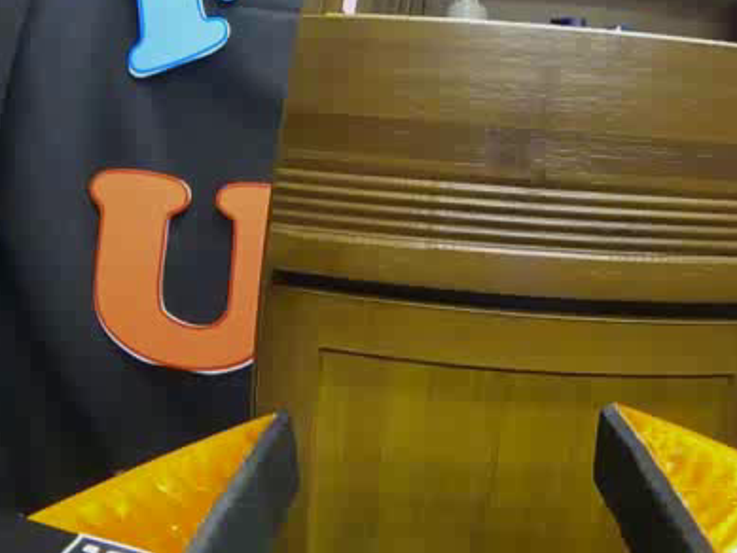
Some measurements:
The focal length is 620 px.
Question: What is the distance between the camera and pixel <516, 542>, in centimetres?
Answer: Looks like 27.8 cm.

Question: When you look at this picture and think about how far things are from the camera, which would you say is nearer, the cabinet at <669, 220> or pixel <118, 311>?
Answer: The cabinet at <669, 220>, it seems.

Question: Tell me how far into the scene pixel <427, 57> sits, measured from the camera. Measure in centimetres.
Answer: It's about 25.6 cm away.

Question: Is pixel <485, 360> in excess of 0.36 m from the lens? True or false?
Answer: false

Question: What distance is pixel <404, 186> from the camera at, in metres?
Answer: It's 0.258 m away.

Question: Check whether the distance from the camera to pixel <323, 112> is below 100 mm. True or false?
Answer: false

